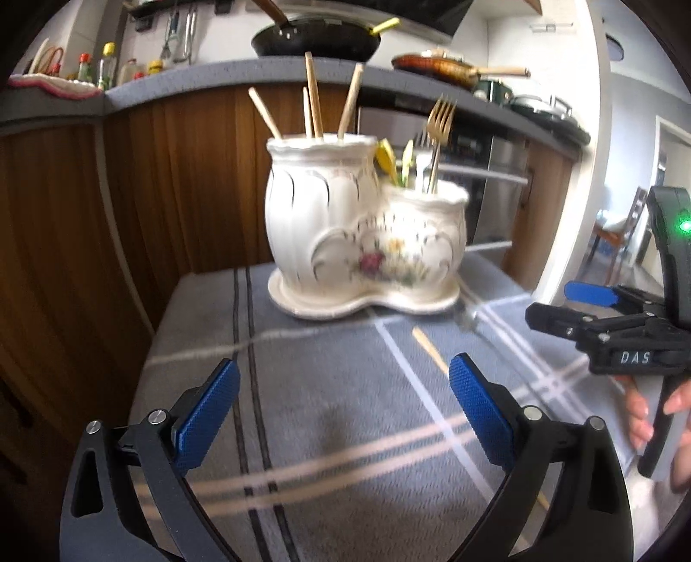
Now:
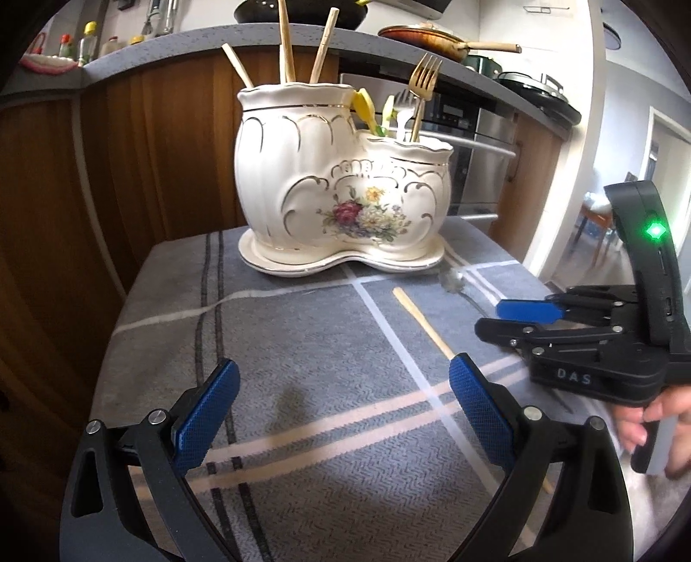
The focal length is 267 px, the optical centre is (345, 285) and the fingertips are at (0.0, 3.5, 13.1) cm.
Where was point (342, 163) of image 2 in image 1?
[367, 216]
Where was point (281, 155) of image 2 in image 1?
[312, 210]
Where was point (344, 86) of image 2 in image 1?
[368, 140]
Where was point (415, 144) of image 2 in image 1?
[434, 197]
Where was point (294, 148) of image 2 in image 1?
[324, 204]
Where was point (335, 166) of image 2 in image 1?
[361, 220]
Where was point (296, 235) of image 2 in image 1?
[325, 283]
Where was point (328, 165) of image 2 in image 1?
[354, 219]
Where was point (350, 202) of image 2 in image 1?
[374, 252]
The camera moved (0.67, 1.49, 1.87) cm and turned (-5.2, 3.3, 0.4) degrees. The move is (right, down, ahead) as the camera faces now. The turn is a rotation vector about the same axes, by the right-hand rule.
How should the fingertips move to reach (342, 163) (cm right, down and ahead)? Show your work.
Match in image 1: (367, 216)
Lens distortion: too large to triangulate
Estimated depth ≈ 16.1 cm
Right of the camera ≈ -0.2 cm
Down from the camera ≈ -7.9 cm
Offset = (right, down, depth) - fingertips = (-0.2, -7.9, 16.1) - (0.0, 3.5, 13.1) = (-0.2, -11.4, 3.0) cm
Between the fingers? no
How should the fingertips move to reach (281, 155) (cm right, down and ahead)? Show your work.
Match in image 1: (312, 210)
Lens distortion: too large to triangulate
Estimated depth ≈ 14.5 cm
Right of the camera ≈ -3.9 cm
Down from the camera ≈ -7.9 cm
Offset = (right, down, depth) - fingertips = (-3.9, -7.9, 14.5) - (0.0, 3.5, 13.1) = (-3.9, -11.4, 1.4) cm
Between the fingers? no
